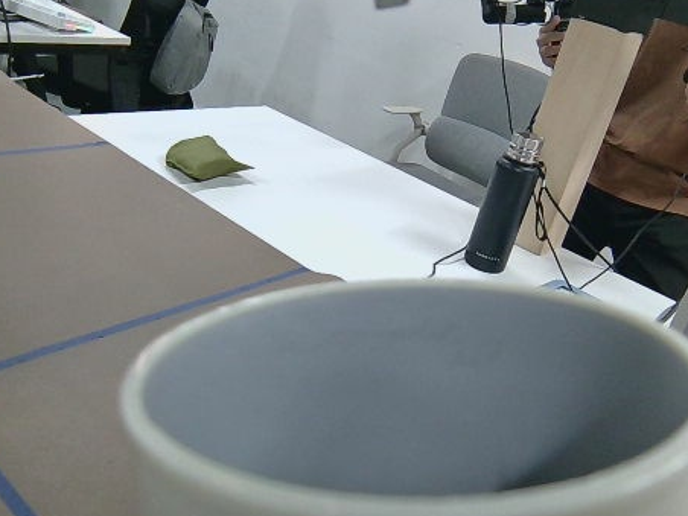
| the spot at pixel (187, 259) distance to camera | 76 cm |
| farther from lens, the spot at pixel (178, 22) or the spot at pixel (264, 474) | the spot at pixel (178, 22) |
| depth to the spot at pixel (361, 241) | 115 cm |
